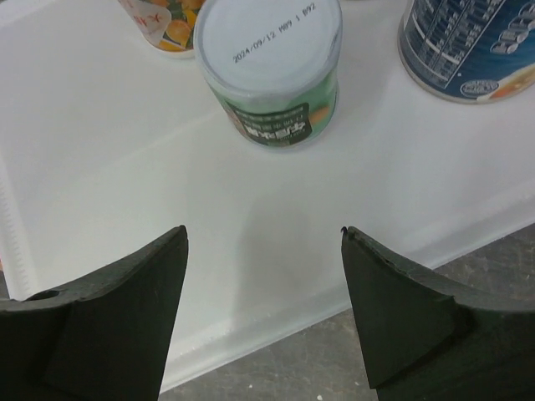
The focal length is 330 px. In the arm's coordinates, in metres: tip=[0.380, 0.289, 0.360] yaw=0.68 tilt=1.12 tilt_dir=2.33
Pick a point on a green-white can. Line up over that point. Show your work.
Green-white can: pixel (268, 53)
Going straight down, the gripper lands at: (275, 246)
Gap right in the picture ≈ 0.008 m, ignoring height (the point only appears left of the landing spot because of the viewpoint)
Gap up in the picture ≈ 0.073 m
Picture right, in the arm's axes = (cos(yaw), sin(yaw)) = (cos(0.68), sin(0.68)) = (0.778, 0.629)
Picture up, in the arm's axes = (-sin(yaw), cos(yaw)) = (-0.629, 0.778)
Move = gap right × picture right + gap up × picture up = 0.008 × (0.778, 0.629) + 0.073 × (-0.629, 0.778) = (-0.040, 0.062) m
New position = tip + move = (0.380, 0.289) + (-0.040, 0.062) = (0.340, 0.351) m
Length of the move = √((-0.040)² + 0.062²) = 0.074 m
Lined up to begin with (within 0.02 m)? 0.074 ≥ 0.02, so no
